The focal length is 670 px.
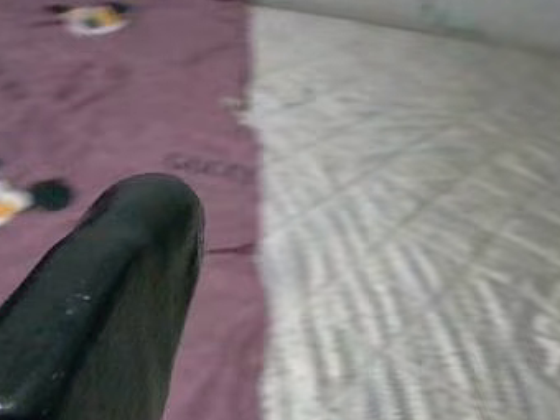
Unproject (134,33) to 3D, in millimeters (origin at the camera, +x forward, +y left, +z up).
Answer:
(1053, 220, 271)

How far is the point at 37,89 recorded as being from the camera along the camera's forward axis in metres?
0.873

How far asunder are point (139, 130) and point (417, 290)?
0.390 m

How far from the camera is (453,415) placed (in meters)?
0.586

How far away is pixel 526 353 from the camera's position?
664 mm

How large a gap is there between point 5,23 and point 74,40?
0.095m

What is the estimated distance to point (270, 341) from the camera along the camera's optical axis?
62.7 centimetres

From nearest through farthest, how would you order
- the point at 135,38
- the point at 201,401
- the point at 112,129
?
1. the point at 201,401
2. the point at 112,129
3. the point at 135,38

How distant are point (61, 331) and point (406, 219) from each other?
780 mm

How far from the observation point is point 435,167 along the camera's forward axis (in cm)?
95.0

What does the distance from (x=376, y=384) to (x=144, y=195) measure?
0.546m

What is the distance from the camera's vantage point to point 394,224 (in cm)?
81.1

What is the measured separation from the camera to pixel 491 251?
79.9 cm

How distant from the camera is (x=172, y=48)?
1.032 m

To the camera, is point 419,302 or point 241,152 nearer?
point 419,302

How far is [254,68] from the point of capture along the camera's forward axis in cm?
111.1

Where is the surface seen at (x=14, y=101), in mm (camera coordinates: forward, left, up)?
(851, 317, 132)

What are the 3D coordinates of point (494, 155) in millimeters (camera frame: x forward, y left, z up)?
(1014, -338, 85)

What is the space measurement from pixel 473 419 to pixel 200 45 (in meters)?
0.715

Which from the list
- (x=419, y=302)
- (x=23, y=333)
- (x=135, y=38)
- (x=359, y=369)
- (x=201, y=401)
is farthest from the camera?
(x=135, y=38)

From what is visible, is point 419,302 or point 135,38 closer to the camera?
point 419,302

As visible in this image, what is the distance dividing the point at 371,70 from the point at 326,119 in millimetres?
248

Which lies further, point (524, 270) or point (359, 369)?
point (524, 270)
